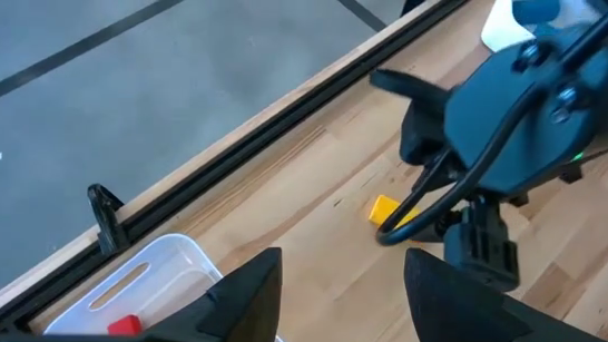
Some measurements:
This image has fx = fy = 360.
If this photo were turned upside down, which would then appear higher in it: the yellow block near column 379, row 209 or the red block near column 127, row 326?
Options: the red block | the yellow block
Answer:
the red block
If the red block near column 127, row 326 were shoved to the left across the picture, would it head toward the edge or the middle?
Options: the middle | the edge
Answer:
the edge
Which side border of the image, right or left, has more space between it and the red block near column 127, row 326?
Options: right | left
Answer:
right
